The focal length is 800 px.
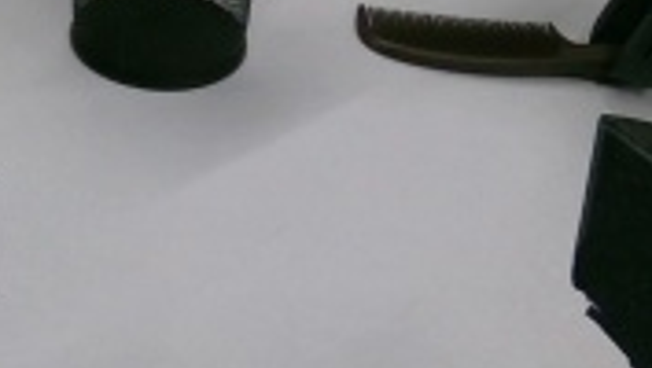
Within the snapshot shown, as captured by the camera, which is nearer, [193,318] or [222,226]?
[193,318]

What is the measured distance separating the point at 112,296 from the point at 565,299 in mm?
161

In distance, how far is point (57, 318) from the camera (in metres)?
0.247

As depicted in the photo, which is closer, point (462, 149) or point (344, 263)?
point (344, 263)

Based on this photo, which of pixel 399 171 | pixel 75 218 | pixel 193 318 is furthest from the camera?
pixel 399 171

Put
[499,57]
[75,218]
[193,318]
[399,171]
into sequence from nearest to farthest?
[193,318], [75,218], [399,171], [499,57]

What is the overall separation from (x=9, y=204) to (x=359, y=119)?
0.513 ft

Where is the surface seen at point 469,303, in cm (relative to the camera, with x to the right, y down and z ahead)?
(4.9, 4.2, 28.9)

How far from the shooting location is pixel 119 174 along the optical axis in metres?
0.302

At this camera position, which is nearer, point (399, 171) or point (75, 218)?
point (75, 218)

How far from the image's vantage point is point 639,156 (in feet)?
0.326

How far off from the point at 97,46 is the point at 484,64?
0.188 metres

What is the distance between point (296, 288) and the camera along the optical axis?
27.7 centimetres

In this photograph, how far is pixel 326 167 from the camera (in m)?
0.330

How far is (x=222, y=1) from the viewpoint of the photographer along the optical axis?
331 millimetres

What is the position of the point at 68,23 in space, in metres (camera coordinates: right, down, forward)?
(-0.125, -0.077, 0.373)

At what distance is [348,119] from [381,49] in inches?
2.41

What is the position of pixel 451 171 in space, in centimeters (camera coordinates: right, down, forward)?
(5.1, -0.6, 34.4)

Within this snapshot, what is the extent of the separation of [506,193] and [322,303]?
0.348ft

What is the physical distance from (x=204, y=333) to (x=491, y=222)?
0.129 metres

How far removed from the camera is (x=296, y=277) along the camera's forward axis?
0.923 ft

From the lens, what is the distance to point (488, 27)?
0.415 meters

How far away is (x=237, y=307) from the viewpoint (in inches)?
10.48
